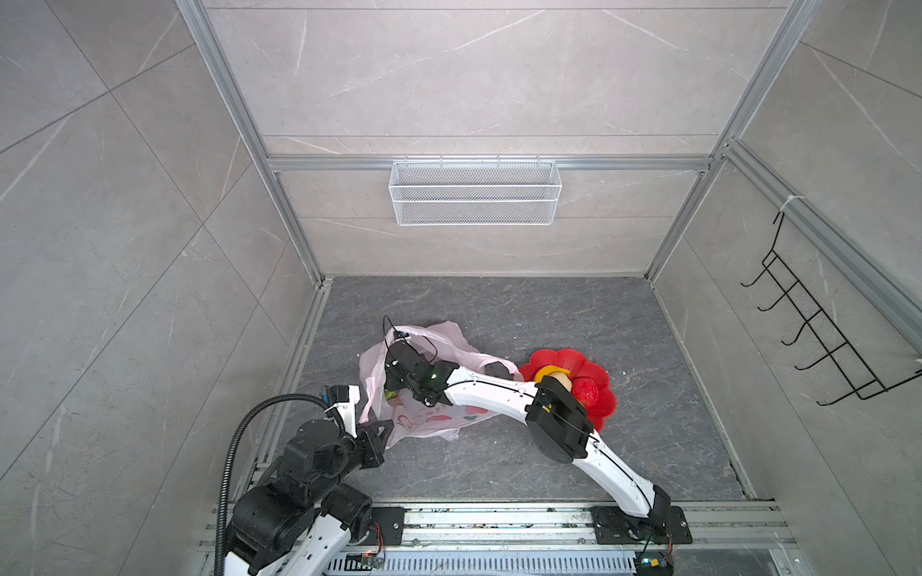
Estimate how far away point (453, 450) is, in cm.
85.9
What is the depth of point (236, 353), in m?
0.843
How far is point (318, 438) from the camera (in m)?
0.476
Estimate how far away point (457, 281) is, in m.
1.219
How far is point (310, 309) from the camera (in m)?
1.204
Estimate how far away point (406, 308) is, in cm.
114.2
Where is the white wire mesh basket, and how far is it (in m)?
(522, 196), 0.906 m
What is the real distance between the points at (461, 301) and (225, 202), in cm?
68.0
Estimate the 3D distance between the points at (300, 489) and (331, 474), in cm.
4.5
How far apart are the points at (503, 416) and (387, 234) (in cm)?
66.9
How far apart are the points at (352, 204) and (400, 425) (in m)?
0.669
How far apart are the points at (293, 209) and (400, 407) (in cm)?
68.2
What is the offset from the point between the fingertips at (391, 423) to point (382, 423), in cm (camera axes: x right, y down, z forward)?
-1.1, -1.0, -2.9
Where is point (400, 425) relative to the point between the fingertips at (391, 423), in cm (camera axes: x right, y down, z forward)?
0.5, 2.6, 6.6
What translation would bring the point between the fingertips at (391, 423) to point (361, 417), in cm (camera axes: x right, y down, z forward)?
-4.3, -2.7, -5.1
